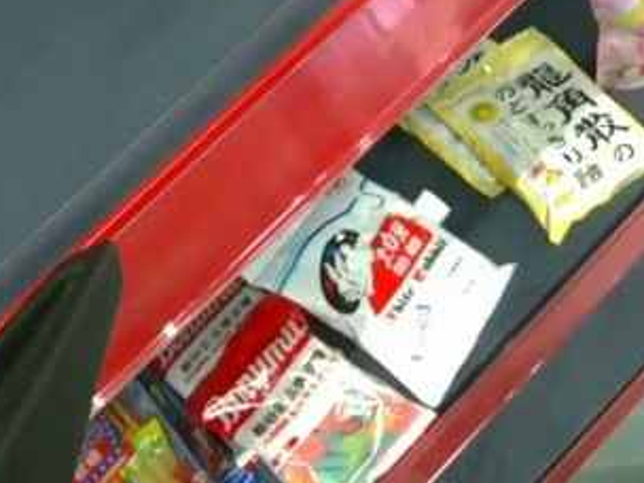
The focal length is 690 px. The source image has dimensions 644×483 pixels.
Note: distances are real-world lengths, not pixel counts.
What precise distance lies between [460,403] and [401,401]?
50mm

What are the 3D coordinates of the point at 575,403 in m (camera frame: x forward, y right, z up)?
(0.890, 0.335, -0.216)

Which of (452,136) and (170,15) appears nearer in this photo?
(170,15)

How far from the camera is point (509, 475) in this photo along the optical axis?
0.876 meters

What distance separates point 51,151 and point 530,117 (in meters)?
0.499

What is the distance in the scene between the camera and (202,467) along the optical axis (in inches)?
21.94

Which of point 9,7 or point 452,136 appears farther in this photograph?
point 452,136

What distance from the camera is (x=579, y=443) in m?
0.883

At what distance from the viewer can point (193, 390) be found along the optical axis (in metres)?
0.591

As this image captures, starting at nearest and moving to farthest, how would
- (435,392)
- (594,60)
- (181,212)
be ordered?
(181,212), (435,392), (594,60)

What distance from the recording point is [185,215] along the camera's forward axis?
20.4cm

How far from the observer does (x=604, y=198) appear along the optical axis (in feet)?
1.927

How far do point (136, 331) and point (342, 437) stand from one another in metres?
0.369

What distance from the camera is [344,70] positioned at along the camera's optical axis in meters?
0.213

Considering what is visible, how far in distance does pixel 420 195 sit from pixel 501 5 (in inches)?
15.07

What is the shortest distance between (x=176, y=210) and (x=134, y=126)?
2.9 centimetres

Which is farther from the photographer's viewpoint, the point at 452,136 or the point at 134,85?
the point at 452,136

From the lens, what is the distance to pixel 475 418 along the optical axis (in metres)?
0.568

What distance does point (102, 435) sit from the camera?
1.922ft

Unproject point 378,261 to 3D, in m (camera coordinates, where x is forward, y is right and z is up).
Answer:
(0.583, 0.048, -0.019)

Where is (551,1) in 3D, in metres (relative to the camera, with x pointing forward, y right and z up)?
(0.716, 0.234, 0.242)

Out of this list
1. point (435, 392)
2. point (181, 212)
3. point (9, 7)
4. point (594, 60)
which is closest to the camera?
point (181, 212)

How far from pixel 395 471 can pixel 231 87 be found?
41.8cm
